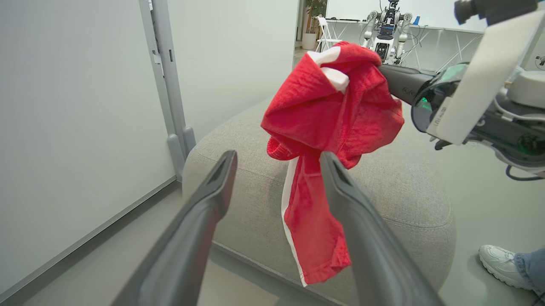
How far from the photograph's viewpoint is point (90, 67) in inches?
17.93

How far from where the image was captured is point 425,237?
0.990ft

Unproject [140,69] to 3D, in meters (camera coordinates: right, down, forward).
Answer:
(-0.366, -0.215, 0.559)

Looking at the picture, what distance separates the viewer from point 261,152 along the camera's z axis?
1.402 ft

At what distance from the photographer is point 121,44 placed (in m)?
0.50

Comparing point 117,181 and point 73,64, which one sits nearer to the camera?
point 73,64

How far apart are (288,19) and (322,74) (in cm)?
129.0

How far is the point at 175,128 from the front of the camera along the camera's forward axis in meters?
0.72

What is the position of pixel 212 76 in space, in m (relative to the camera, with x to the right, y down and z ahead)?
(-0.238, -0.275, 0.809)

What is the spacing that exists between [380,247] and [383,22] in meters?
2.79

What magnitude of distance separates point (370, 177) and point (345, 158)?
0.18 metres

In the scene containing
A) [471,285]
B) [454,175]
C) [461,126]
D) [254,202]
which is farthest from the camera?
[454,175]

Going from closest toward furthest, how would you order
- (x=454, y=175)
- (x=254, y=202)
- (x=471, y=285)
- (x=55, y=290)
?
1. (x=254, y=202)
2. (x=55, y=290)
3. (x=471, y=285)
4. (x=454, y=175)

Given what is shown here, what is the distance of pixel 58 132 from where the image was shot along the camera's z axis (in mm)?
430

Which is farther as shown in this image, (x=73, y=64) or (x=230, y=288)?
(x=230, y=288)

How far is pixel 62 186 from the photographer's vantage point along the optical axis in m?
0.46

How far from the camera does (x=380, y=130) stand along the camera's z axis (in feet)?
0.68

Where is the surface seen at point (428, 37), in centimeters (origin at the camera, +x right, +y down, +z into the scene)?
(233.2, -164.7, 301.7)

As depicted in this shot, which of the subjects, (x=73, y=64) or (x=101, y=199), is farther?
(x=101, y=199)

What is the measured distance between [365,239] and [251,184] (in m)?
0.34

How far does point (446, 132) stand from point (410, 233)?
0.756ft

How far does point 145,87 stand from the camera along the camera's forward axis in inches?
23.11

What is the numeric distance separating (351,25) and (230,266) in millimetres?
4078
